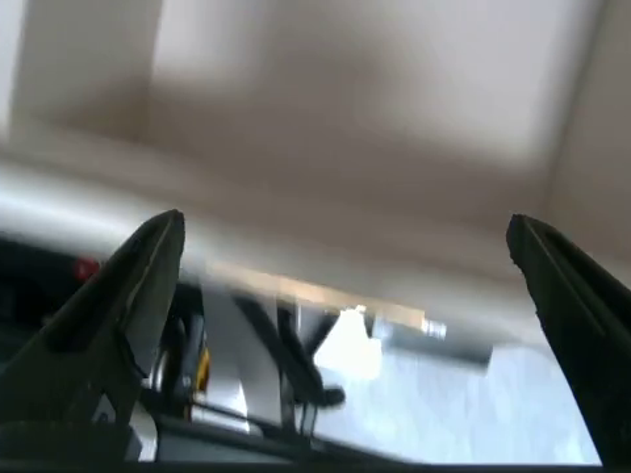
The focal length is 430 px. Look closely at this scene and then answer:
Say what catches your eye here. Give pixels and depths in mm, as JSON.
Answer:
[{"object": "blurred pale drawer panel", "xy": [346, 91], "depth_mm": 349}]

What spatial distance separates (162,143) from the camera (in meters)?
0.364

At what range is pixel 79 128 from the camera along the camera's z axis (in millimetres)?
272

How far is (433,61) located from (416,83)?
2.2cm

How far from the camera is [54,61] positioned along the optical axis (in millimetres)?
234

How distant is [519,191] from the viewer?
0.354 m

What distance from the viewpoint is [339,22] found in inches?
13.52

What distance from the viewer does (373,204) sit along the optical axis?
0.361 m

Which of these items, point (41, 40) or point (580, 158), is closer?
point (41, 40)

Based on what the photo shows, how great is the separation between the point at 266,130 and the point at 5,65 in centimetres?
18.7

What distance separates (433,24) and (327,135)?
0.122 m

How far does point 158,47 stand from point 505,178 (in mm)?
304

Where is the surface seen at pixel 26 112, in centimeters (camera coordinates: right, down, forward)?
(-14.9, -6.4, 22.1)

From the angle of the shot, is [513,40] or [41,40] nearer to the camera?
[41,40]

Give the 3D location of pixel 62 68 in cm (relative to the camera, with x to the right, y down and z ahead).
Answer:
(-14.3, -9.5, 24.2)

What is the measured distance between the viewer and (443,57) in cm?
34.3

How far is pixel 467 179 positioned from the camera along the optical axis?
356 mm
